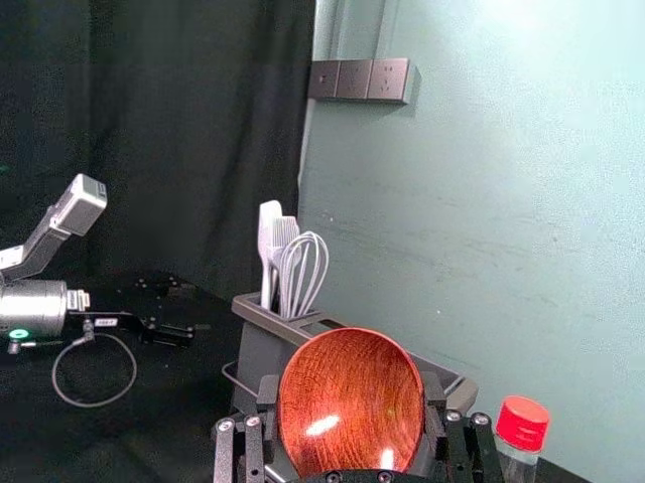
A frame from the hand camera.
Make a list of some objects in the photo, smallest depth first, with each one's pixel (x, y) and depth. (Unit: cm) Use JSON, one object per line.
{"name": "bottle with red cap", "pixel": [522, 424], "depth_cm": 25.1}
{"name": "gray utensil holder", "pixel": [268, 341], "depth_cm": 38.1}
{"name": "white spatula", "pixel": [270, 210], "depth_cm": 41.8}
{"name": "gray power outlet", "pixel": [390, 79], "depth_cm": 84.1}
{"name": "gray power outlet", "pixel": [354, 78], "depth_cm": 89.4}
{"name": "gray power outlet", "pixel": [324, 76], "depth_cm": 94.4}

